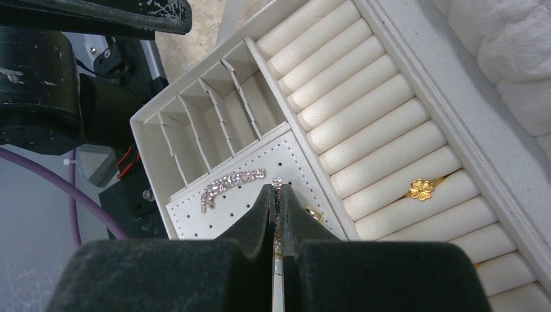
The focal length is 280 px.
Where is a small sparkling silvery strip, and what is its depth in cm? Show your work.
Position in the image: (236, 179)
Edges: (200, 202), (253, 170)
Span in pixels = √((253 − 200)² + (202 − 170)²) = 62 px
True span ≈ 3.8 cm
Depth = focal length × true span ÷ span in pixels = 280 × 3.8 ÷ 62 = 17.2 cm
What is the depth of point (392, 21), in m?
0.14
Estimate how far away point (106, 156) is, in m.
0.32
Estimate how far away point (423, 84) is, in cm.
13.0
